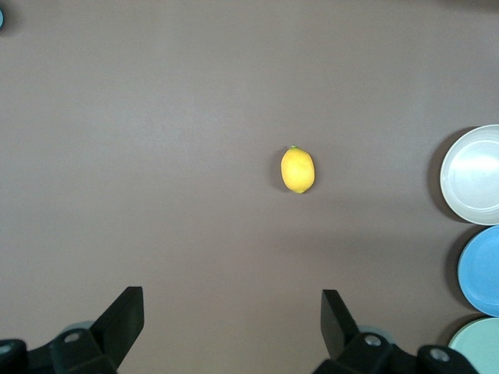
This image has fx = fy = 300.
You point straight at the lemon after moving 3.7 in right and 3.0 in up.
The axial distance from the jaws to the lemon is 16.1 in.
